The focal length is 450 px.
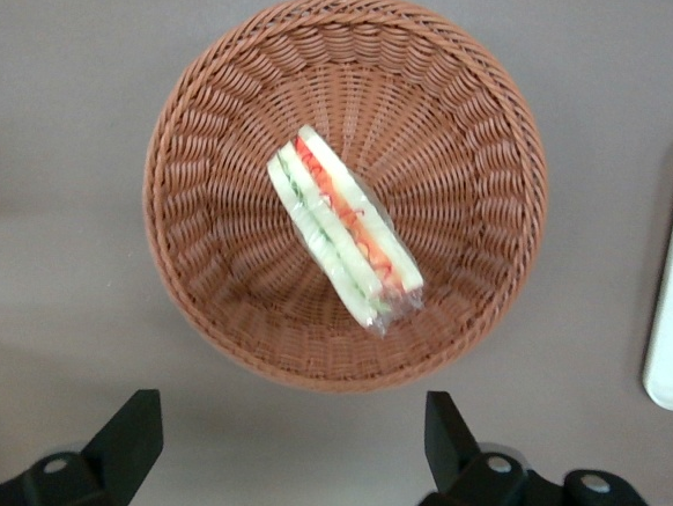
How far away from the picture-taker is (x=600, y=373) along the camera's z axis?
0.429 meters

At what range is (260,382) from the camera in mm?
432

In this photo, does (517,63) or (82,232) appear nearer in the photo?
(517,63)

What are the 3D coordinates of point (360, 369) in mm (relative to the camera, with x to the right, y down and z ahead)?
(20, 97, 374)

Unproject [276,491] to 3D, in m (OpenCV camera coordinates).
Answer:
(-0.063, 0.252, 0.471)

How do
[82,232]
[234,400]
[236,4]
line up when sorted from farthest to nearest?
[234,400] → [82,232] → [236,4]

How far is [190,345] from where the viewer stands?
1.376 ft

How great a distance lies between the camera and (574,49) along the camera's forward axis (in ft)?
1.130

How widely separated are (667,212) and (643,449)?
0.246 meters

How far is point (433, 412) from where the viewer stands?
136 millimetres

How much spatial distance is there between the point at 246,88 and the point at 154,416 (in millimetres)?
256

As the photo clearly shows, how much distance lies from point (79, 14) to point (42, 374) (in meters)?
0.326

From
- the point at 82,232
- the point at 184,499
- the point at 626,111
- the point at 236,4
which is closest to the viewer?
the point at 236,4

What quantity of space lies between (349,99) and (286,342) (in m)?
0.205

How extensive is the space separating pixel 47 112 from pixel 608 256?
0.487 m

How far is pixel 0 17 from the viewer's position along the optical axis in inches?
13.25

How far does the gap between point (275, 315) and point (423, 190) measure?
6.51 inches

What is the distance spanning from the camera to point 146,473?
132mm

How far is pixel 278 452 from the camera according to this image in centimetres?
45.6

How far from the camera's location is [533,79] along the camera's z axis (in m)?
0.350

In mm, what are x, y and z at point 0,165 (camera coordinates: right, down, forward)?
(-281, -73, 369)

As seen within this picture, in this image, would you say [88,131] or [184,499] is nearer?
[88,131]

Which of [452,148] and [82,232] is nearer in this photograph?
[452,148]
